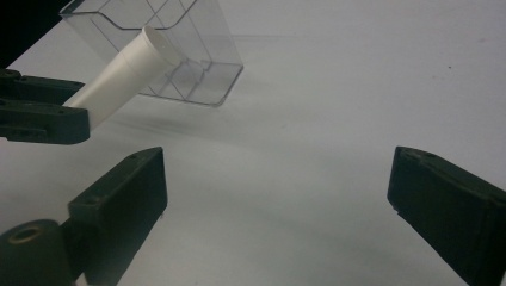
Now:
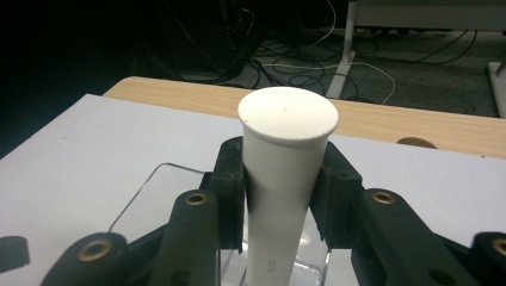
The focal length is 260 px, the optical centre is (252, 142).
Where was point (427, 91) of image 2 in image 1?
out of view
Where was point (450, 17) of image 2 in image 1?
out of view
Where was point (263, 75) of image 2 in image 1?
out of view
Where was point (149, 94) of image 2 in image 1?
out of view
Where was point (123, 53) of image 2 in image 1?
out of view
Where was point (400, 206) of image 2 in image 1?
on the gripper
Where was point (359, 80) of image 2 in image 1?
out of view
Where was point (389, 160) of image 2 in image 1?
out of view
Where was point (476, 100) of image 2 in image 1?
out of view
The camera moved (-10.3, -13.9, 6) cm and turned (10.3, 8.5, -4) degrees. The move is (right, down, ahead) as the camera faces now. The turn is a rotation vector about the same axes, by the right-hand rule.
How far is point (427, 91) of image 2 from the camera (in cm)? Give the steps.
Match in image 1: out of view, so can't triangulate
Estimated depth ≈ 129.1 cm
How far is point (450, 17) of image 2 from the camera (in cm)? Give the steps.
Match in image 1: out of view, so can't triangulate
Estimated depth ≈ 117.7 cm
